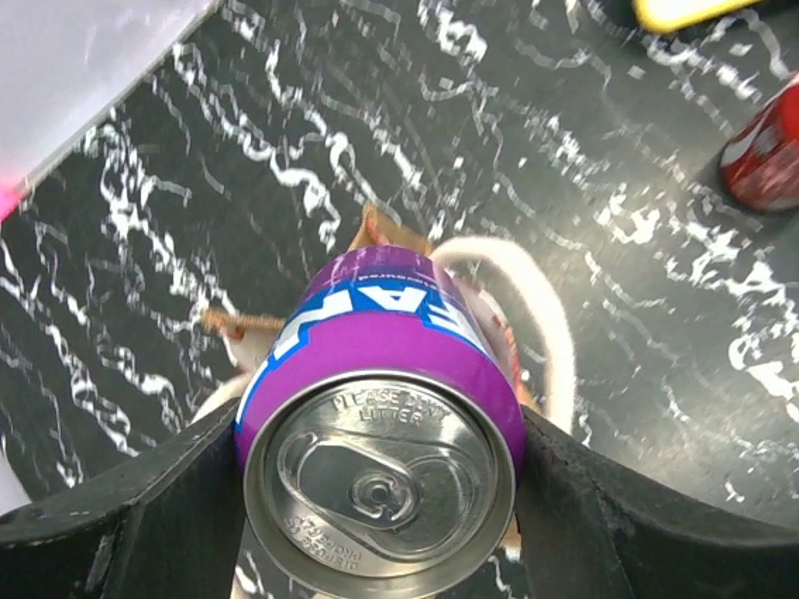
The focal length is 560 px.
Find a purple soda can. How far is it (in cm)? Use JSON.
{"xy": [381, 422], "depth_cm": 10.7}
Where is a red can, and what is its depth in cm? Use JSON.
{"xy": [788, 155], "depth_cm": 30.3}
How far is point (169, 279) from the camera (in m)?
0.491
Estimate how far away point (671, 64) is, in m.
0.397
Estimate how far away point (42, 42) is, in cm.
44.4
